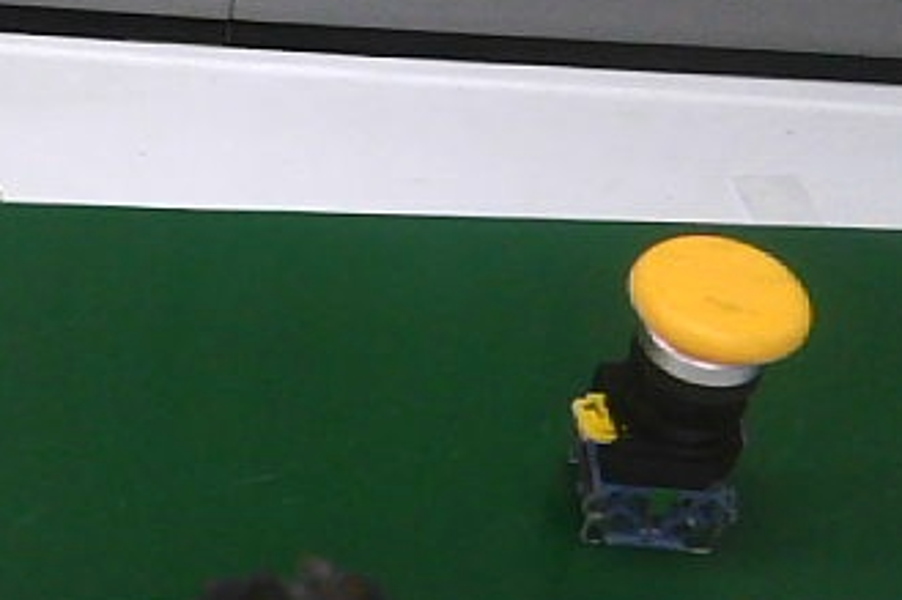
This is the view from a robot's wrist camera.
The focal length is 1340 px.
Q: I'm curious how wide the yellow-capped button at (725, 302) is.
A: 3.8 centimetres
